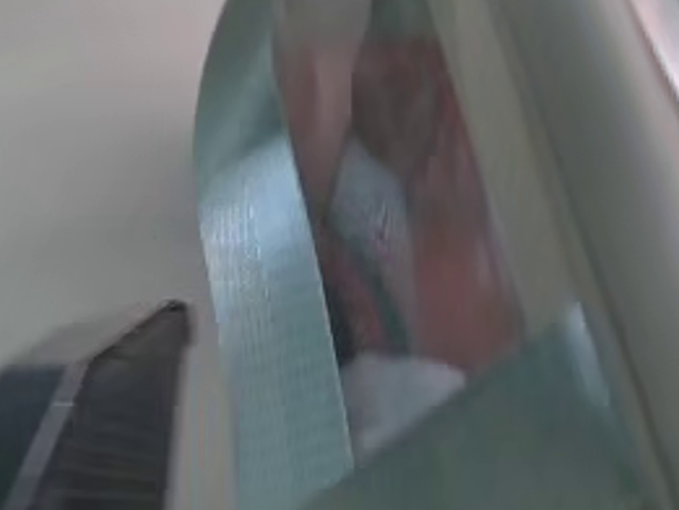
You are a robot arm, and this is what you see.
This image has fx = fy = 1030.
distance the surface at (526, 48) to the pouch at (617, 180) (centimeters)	1.9
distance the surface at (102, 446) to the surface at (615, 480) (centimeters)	4.7
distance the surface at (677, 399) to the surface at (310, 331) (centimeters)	7.2
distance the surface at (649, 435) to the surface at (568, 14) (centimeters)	4.6
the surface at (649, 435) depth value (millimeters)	90
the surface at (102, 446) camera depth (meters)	0.076
